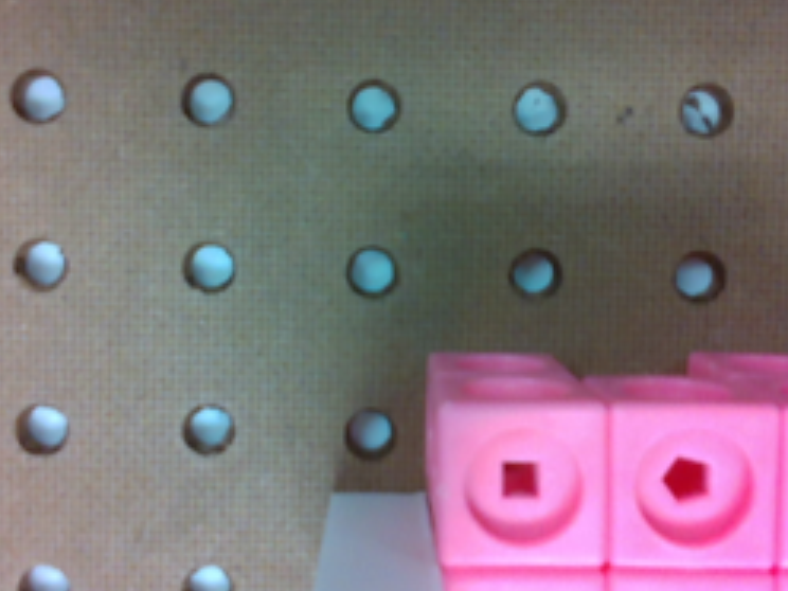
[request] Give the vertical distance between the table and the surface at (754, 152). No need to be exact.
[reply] 0cm
